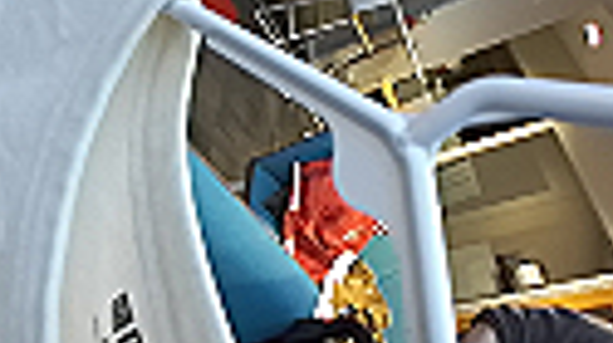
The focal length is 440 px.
Query: If I'm looking through this camera, how far away is the point at [296, 340], in millimetres? No need to be exact. Format: JSON
Result: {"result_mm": 855}
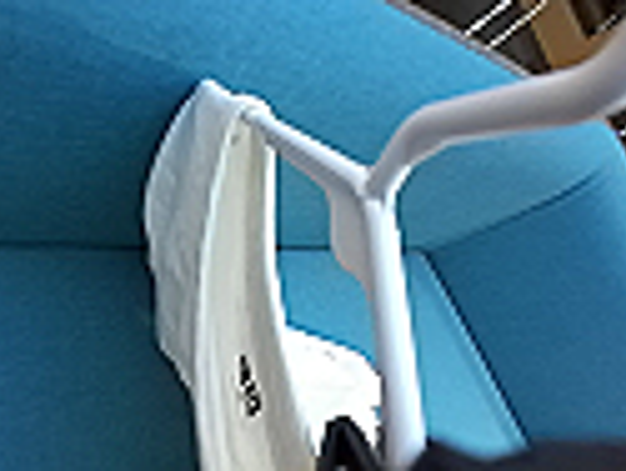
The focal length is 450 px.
Query: If I'm looking through this camera, how far away is the point at [102, 62], in millimetres? No need to be exact. Format: JSON
Result: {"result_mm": 249}
